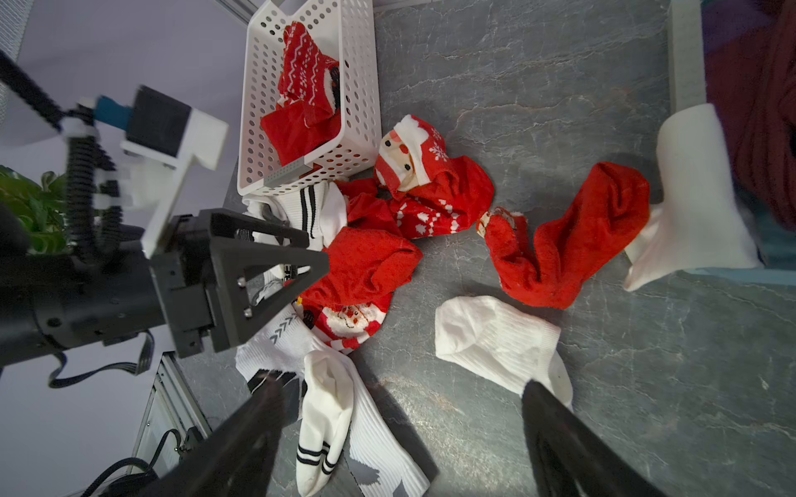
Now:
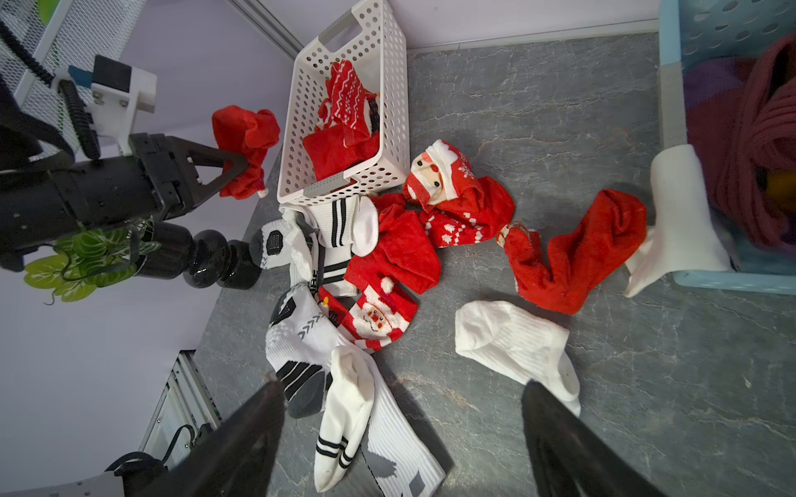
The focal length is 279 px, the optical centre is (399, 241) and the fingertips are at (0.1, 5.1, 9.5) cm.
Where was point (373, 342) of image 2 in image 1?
[351, 341]
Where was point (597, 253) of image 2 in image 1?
[591, 241]
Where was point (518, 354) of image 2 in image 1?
[504, 356]
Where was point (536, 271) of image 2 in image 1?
[520, 268]
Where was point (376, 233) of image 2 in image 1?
[344, 225]
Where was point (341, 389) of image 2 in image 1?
[316, 398]
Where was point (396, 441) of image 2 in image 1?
[378, 449]
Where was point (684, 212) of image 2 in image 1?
[702, 192]
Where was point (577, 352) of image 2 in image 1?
[570, 351]
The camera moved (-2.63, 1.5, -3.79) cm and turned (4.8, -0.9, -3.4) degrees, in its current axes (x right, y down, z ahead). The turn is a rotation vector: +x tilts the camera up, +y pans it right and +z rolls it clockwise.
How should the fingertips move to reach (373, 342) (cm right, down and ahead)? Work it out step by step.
Same point in image 1: (351, 341)
Lens distortion: small
With the camera's turn undone = (351, 341) rotated by (-4.8, 0.9, 3.4) degrees = (347, 365)
Shift in x = 347 − 373 = -26 px
Pixels from centre = 347 − 399 = -52 px
Depth = (focal length × move right − pixels from centre × move ahead) / shift = (279 × (-2.63) − (-52) × (-3.79)) / (-26) = (-733.77 − 197.08) / (-26) = -930.85 / (-26) = 35.8 cm
Right of the camera ≈ -3.3 cm
Down from the camera ≈ 12.1 cm
Offset = (right, down, depth) − fingertips = (-3.3, 12.1, 35.8) − (0.1, 5.1, 9.5) = (-3.4, 7.0, 26.3) cm
Between the fingers? no
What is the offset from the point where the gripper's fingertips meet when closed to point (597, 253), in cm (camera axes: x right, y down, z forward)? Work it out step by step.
Same point in image 1: (591, 241)
Lens distortion: small
With the camera's turn undone = (591, 241) rotated by (-4.8, 0.9, 3.4) degrees = (598, 276)
Shift in y = 276 − 253 = 23 px
Pixels from centre = 276 − 241 = 35 px
Depth = (focal length × move down − pixels from centre × move ahead) / shift = (279 × 1.5 − 35 × (-3.79)) / 23 = (418.5 − (-132.65)) / 23 = 551.15 / 23 = 24.0 cm
Right of the camera = (x − centre x) × depth / focal length = (597 − 399) × 24.0 / 279 = 17.0 cm
Down from the camera = (y − centre y) × depth / focal length = (253 − 241) × 24.0 / 279 = 1.0 cm
Offset = (right, down, depth) − fingertips = (17.0, 1.0, 24.0) − (0.1, 5.1, 9.5) = (16.9, -4.1, 14.5) cm
Between the fingers? no
